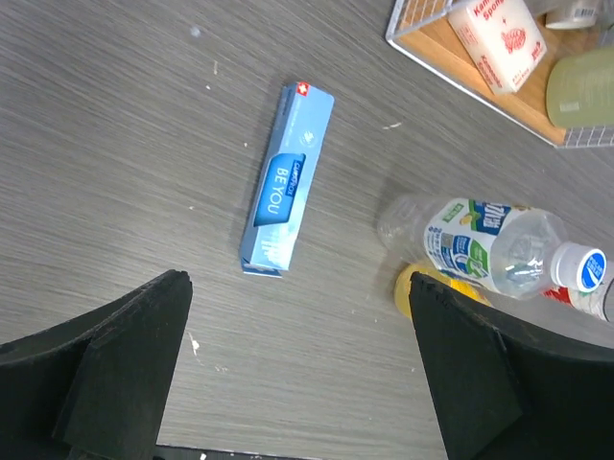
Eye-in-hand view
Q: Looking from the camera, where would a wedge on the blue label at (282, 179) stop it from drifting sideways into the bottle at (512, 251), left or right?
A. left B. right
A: B
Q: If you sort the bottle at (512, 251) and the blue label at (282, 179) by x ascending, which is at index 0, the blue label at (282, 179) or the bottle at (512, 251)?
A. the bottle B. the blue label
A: B
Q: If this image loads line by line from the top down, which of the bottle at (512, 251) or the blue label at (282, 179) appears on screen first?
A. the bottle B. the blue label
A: B
